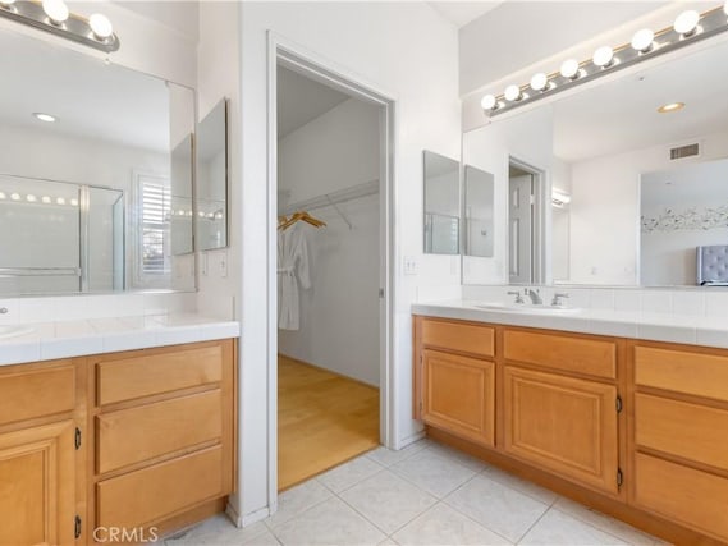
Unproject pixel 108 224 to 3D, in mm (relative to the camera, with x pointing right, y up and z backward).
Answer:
(-1221, 231, -1661)

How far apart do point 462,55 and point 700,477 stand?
8.46ft

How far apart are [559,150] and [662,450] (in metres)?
1.61

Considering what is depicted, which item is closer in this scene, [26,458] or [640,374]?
[26,458]

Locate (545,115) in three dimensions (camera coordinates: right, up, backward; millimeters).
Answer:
(1094, 952, -2233)

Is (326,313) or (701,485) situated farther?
(326,313)

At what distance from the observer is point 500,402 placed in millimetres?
1816

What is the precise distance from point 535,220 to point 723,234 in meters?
0.83

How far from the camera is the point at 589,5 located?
2.02m

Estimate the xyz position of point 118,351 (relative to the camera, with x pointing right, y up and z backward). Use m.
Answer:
(-0.83, -0.26, -1.18)

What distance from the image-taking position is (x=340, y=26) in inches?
72.3

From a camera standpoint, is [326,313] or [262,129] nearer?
[262,129]

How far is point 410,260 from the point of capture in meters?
2.19

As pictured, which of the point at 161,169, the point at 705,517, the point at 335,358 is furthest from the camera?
the point at 335,358

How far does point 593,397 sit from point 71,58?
2.70 m

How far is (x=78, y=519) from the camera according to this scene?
1128 millimetres

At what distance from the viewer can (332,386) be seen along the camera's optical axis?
125 inches

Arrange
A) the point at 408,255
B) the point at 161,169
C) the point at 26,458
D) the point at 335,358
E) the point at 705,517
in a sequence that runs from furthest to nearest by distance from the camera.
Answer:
the point at 335,358, the point at 408,255, the point at 161,169, the point at 705,517, the point at 26,458

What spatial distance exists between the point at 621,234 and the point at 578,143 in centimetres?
57

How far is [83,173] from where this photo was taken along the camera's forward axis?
1609 mm

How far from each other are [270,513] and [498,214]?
2134 millimetres

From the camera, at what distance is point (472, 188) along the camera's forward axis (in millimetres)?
2536

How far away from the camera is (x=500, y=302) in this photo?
2.37 metres
